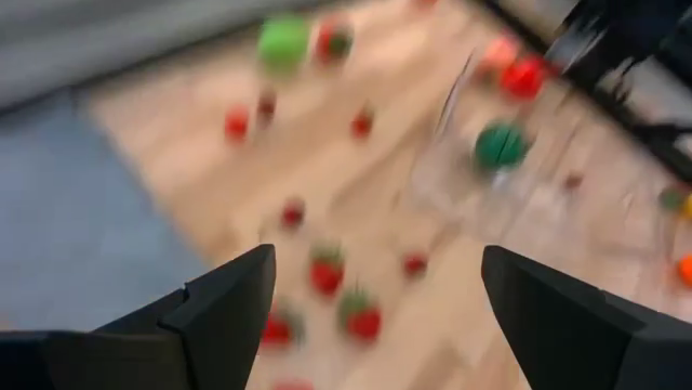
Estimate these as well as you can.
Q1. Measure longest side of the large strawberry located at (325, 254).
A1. 4.5 cm.

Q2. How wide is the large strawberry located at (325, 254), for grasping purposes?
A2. 3.0 cm.

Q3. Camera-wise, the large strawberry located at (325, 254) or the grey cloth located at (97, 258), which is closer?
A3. The grey cloth.

